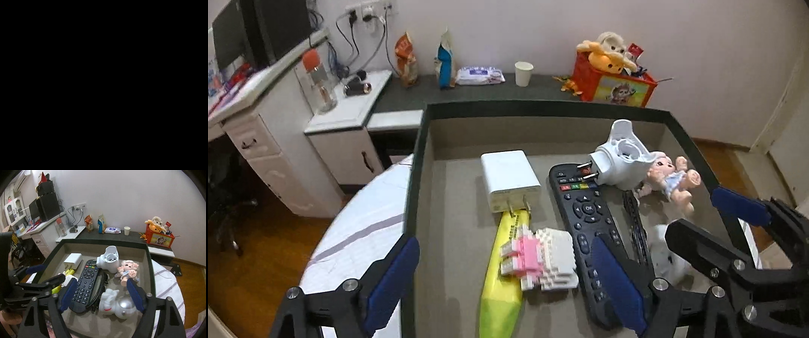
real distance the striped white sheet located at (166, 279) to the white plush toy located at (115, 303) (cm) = 16.8
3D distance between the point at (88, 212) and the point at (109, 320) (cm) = 111.2
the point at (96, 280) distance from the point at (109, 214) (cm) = 92.5
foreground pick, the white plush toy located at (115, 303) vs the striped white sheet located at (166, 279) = white plush toy
